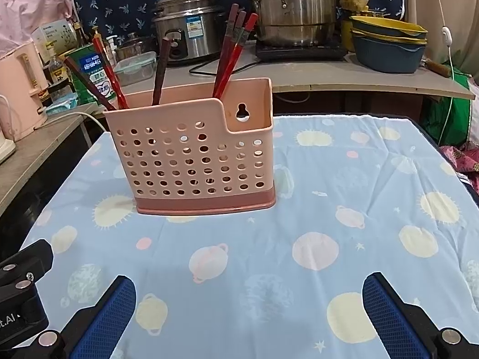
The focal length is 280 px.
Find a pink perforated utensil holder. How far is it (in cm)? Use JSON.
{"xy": [198, 158], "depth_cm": 30.0}
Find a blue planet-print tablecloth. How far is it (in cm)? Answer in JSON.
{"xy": [294, 258], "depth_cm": 28.2}
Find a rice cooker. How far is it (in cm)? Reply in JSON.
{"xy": [189, 26], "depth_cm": 77.1}
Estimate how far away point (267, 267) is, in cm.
27.8
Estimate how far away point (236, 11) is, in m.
0.253
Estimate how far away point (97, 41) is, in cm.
24.6
